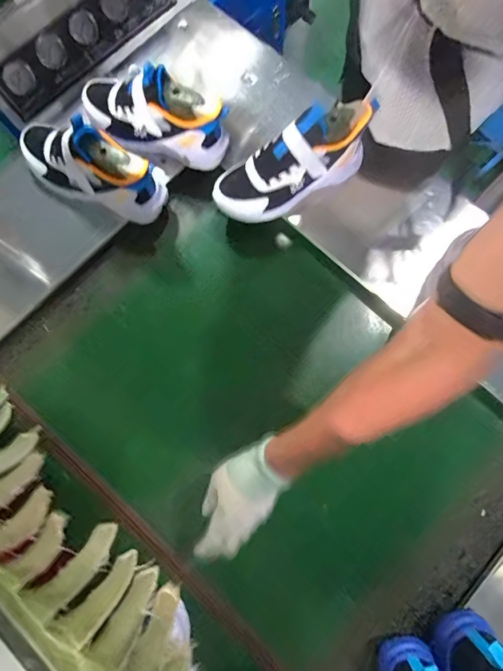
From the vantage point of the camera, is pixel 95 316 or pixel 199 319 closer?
pixel 95 316

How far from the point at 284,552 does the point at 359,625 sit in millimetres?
157

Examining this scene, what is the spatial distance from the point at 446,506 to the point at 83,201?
0.802 m

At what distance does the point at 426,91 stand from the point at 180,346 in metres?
0.536

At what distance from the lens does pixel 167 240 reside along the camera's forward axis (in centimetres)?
67.3

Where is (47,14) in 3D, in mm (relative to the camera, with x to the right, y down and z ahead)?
(-333, -526, 627)

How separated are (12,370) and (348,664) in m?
0.696

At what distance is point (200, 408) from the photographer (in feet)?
2.366

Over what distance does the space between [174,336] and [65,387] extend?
201 millimetres

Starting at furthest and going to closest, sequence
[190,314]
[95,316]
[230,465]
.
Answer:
[190,314] > [95,316] > [230,465]

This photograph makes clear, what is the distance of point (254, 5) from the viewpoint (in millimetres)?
991

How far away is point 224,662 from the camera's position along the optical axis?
1.984ft

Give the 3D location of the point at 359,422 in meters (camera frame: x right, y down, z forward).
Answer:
(0.102, 0.082, 0.364)

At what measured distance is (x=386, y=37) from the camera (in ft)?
1.531

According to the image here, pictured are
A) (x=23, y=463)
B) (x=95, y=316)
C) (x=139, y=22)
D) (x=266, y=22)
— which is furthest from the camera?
(x=266, y=22)

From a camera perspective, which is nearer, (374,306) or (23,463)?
(23,463)

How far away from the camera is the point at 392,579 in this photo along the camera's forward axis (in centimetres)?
61.4

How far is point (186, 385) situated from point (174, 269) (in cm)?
21.7

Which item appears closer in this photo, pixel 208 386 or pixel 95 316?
pixel 95 316

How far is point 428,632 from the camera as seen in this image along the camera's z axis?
0.544 metres

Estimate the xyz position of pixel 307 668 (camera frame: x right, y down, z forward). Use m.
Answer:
(0.086, 0.514, 0.591)

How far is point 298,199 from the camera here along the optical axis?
63.9 centimetres

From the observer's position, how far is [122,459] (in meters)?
0.666
